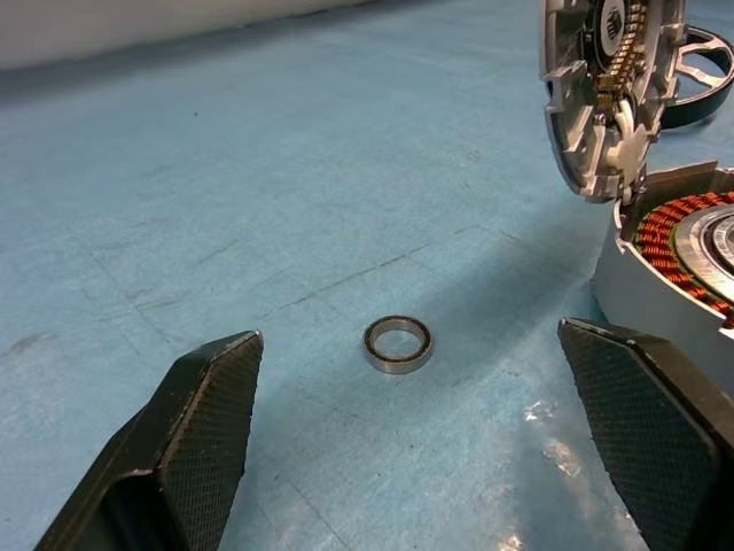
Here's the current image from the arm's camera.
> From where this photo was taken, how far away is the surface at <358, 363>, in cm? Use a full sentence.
The distance between the lens and the surface at <358, 363> is 13.2 cm.
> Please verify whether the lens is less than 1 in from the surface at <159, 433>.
Nope.
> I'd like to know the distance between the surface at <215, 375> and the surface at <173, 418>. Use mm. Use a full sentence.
The real-world distance between the surface at <215, 375> and the surface at <173, 418> is approximately 13 mm.
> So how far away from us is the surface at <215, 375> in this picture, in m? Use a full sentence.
The depth of the surface at <215, 375> is 0.081 m.
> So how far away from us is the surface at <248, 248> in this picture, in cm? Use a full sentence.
The surface at <248, 248> sits 17.7 cm from the camera.
